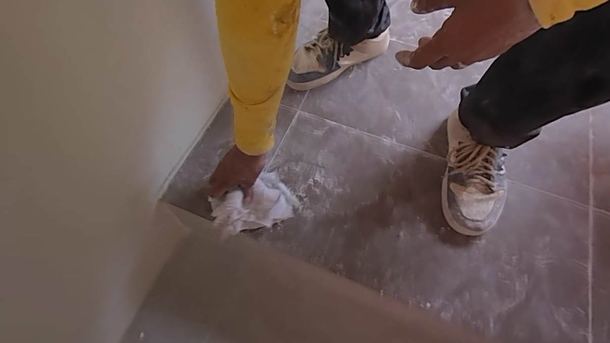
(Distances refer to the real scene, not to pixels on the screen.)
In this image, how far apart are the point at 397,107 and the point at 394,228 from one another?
0.952 ft

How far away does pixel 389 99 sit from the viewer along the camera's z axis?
2.463 feet

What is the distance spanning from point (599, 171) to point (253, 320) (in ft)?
2.585

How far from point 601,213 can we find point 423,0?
61.0 centimetres

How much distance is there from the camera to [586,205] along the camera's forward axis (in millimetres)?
639

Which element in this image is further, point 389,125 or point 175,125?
point 389,125

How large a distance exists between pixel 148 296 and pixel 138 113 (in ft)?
1.414

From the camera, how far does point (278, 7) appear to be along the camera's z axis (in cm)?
31.2

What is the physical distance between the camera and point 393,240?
0.593m

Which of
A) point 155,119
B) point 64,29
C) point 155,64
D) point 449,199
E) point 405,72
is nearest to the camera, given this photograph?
point 64,29

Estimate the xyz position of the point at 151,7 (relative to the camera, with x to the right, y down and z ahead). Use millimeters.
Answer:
(-213, -227, 444)

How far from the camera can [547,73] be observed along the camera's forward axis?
408 mm

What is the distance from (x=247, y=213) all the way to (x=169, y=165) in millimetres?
184

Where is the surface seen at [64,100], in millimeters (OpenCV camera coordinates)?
(-286, -85, 383)

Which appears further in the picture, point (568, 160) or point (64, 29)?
point (568, 160)

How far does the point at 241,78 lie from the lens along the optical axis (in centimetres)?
39.5

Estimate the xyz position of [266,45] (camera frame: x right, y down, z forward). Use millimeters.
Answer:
(-42, -140, 354)

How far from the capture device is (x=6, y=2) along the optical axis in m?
0.270

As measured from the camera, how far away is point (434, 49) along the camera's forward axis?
12.88 inches

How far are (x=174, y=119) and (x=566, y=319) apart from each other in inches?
29.94

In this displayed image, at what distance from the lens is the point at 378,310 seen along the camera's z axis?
68.9cm

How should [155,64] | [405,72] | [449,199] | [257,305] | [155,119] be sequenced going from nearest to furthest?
[155,64]
[155,119]
[449,199]
[257,305]
[405,72]

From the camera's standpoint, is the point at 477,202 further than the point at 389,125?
No
